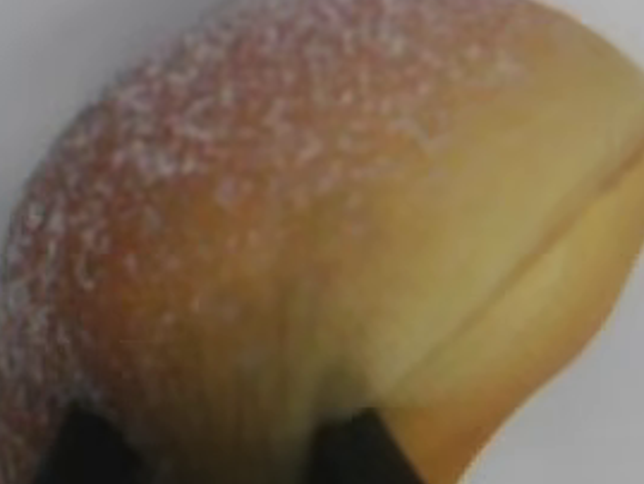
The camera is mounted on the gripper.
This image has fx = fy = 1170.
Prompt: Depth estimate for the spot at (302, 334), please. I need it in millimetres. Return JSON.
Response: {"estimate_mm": 106}

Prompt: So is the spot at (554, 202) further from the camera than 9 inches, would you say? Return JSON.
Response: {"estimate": false}

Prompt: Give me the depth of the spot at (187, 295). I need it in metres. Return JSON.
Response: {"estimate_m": 0.105}

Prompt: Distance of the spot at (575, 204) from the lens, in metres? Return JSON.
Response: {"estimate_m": 0.127}

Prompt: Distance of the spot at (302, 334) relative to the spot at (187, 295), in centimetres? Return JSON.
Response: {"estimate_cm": 1.1}

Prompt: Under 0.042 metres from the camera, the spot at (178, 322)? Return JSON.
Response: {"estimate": false}

